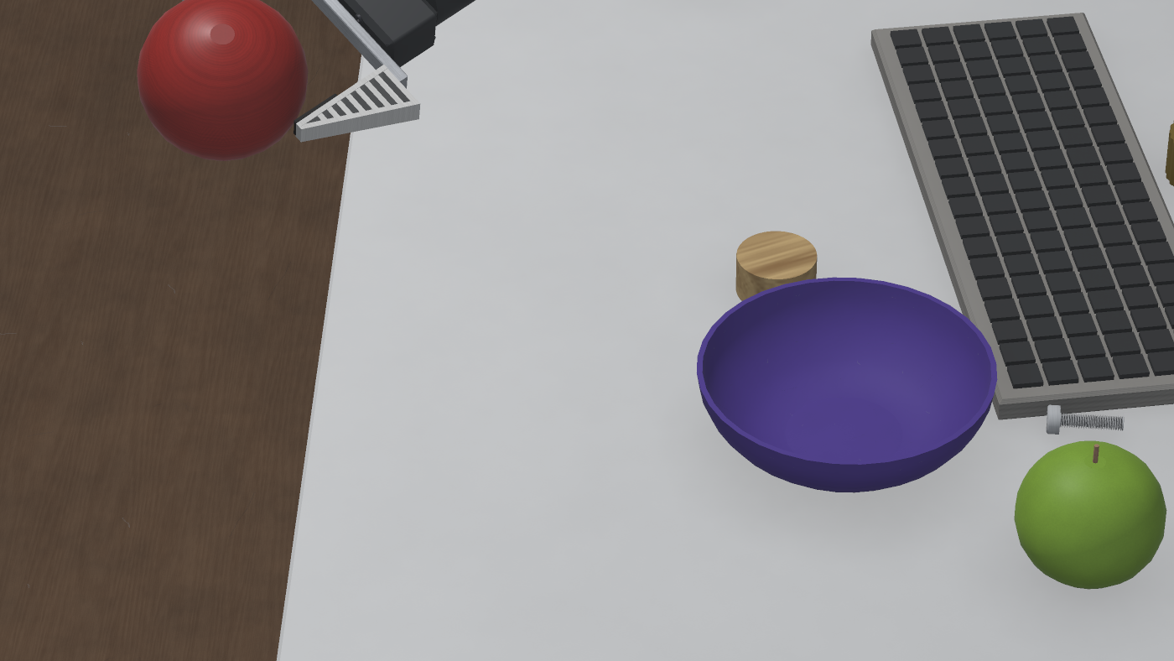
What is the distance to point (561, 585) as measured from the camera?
1.898 metres

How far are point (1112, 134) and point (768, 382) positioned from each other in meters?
0.297

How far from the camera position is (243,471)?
301.7cm

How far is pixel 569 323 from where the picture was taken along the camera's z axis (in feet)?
6.779

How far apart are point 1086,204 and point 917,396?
0.193m

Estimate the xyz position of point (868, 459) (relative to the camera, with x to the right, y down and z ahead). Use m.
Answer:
(0.146, 0.067, 1.967)

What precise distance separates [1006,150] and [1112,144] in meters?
0.061

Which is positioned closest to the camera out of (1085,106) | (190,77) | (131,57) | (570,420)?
(190,77)

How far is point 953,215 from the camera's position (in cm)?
211.5

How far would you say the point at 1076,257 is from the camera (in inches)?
81.89

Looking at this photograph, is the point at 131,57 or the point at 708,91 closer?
the point at 708,91

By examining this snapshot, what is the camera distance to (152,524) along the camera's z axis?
296.7 centimetres

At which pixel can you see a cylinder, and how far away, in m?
(773, 262), 2.069 m

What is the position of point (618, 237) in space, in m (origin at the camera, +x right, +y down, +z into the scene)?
(0.018, -0.052, 2.127)

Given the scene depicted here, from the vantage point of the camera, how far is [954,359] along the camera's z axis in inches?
78.52

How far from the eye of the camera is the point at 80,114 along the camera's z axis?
3.412 metres

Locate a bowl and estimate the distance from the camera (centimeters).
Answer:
(846, 382), 201.5 centimeters

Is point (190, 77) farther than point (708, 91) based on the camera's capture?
No

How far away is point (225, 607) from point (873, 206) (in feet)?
2.972
